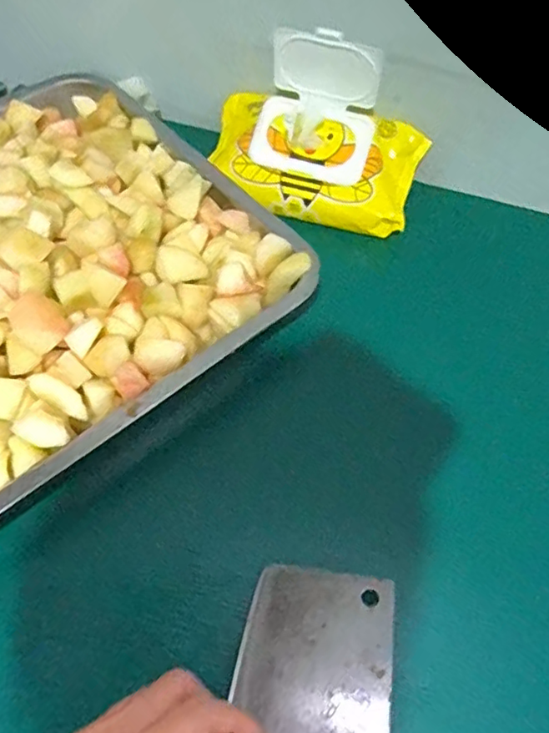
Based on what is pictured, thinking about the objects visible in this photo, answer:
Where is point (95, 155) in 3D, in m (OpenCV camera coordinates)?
(-0.137, -0.161, 0.433)

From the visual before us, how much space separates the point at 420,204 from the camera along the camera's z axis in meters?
0.492

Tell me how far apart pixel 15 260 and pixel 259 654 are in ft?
0.928

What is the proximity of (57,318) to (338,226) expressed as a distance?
24.0cm

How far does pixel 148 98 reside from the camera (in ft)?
1.782

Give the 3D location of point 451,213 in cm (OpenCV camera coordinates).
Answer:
(15.4, -13.3, 49.3)

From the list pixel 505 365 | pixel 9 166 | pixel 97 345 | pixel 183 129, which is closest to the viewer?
pixel 97 345

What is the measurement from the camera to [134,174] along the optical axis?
445mm

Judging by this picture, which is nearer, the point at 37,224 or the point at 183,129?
the point at 37,224

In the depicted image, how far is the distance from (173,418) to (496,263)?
30.1 cm

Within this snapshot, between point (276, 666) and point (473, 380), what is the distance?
0.925 feet

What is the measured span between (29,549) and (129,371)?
0.134 metres

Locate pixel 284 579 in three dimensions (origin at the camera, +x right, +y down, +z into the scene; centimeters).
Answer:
(0.6, 12.5, 33.3)

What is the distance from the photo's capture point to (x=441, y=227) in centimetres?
49.1

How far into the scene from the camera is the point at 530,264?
482mm

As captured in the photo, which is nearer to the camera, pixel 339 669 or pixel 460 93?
pixel 339 669

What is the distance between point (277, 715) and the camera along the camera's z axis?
291mm

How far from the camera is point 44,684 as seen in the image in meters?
0.366

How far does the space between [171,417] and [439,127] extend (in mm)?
332

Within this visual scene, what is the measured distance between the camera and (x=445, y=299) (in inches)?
18.98

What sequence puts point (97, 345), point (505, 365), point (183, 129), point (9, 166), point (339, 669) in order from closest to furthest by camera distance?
point (339, 669)
point (97, 345)
point (9, 166)
point (505, 365)
point (183, 129)

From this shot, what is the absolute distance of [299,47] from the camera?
44.1 cm
